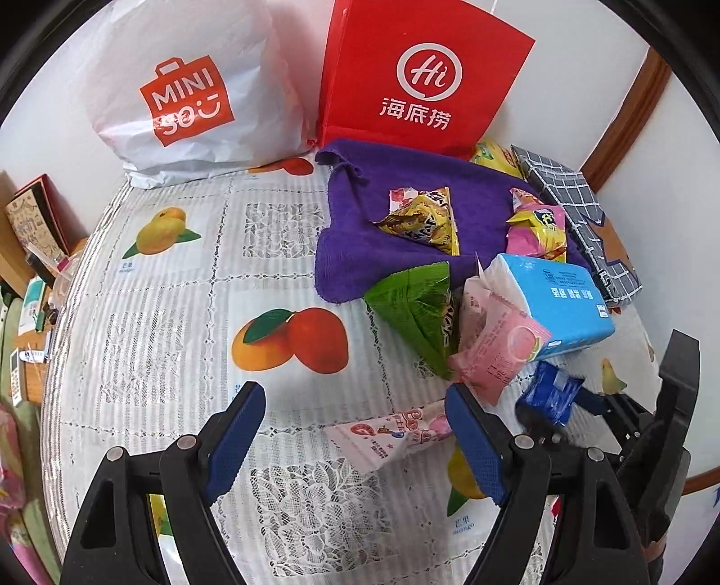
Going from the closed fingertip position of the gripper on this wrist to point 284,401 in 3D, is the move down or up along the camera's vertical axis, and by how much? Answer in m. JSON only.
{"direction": "down", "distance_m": 0.022}

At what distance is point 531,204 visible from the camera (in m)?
0.303

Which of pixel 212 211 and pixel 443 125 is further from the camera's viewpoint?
pixel 443 125

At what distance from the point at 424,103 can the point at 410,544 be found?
441mm

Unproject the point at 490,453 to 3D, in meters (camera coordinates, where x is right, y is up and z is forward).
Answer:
(0.040, -0.042, 0.068)

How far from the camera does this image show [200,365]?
167 mm

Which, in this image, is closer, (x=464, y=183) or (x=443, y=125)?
(x=443, y=125)

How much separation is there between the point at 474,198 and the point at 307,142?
248mm

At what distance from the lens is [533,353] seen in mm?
161

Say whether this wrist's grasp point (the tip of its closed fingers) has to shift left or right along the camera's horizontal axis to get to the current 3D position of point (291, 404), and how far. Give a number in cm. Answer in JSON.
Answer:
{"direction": "left", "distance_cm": 4.1}

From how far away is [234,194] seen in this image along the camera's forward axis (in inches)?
10.23

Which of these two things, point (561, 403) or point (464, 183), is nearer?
point (561, 403)

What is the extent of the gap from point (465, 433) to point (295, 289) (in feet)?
0.543

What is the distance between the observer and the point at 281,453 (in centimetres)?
15.0

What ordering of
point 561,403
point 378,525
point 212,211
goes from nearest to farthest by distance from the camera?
point 378,525, point 561,403, point 212,211

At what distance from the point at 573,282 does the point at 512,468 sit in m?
0.232

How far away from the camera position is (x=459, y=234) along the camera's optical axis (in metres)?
0.291

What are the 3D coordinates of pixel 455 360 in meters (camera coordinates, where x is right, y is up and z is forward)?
(0.073, -0.035, 0.192)

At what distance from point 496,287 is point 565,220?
273 millimetres

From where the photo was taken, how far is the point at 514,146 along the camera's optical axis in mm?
398

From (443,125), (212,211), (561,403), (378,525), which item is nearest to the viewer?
(378,525)

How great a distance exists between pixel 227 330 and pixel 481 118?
40.1 cm

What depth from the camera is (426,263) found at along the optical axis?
207 mm

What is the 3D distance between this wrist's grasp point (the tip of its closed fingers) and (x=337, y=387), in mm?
54

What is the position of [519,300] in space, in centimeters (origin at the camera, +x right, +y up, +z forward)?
(12.5, 1.0, 18.5)

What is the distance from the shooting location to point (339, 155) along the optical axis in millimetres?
274

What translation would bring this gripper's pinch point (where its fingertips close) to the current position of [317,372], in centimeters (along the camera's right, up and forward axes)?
(-2.6, -0.6, 5.2)
